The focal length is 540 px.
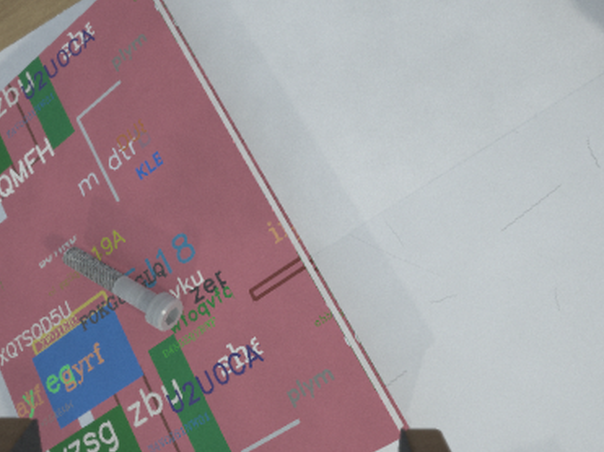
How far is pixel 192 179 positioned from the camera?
0.247 meters

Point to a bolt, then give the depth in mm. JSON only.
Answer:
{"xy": [127, 288], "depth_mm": 238}

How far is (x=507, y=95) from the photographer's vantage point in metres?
0.220

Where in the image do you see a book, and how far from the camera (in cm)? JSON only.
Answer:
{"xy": [175, 226], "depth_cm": 24.8}

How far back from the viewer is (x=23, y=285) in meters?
0.276

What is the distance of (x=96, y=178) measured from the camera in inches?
10.50

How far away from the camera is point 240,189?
238 millimetres

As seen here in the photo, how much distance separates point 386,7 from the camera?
24.2 cm

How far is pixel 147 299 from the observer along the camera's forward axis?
0.234m

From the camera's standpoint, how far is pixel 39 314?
27.0cm
